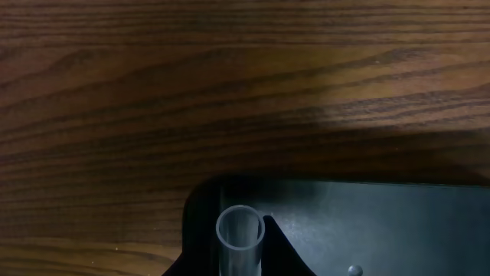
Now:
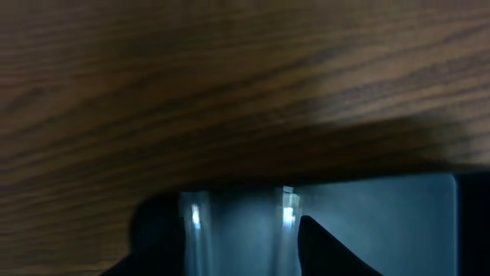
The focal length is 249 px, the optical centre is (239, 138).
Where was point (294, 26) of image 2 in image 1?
[367, 22]
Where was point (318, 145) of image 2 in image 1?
[375, 148]
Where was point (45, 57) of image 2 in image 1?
[100, 19]
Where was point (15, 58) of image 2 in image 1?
[68, 17]
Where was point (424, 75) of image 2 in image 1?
out of view
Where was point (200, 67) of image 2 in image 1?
[264, 52]
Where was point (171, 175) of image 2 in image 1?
[217, 160]
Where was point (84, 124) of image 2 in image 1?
[131, 95]
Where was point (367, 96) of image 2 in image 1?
[433, 105]
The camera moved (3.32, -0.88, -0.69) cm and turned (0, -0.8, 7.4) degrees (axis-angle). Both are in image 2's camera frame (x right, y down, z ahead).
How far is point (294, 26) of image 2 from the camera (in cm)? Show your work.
In image 1: (367, 22)
Lens distortion: small
Corrected for the turn = (367, 22) rotated by (0, 0.8, -7.4) degrees = (355, 5)
Shift in x = 355 − 294 = 61 px
Pixels from centre = 355 − 239 = 116 px
Depth = (focal length × move right − pixels from centre × move ahead) / shift = (249 × 3.32 − 116 × (-0.69)) / 61 = (826.68 − (-80.04)) / 61 = 906.72 / 61 = 14.9 cm
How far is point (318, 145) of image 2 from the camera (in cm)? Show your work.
In image 1: (375, 148)
Lens distortion: small
Corrected for the turn = (375, 148) rotated by (0, 0.8, -7.4) degrees = (380, 130)
Shift in x = 380 − 318 = 62 px
Pixels from centre = 380 − 239 = 141 px
Depth = (focal length × move right − pixels from centre × move ahead) / shift = (249 × 3.32 − 141 × (-0.69)) / 62 = (826.68 − (-97.29)) / 62 = 923.97 / 62 = 14.9 cm
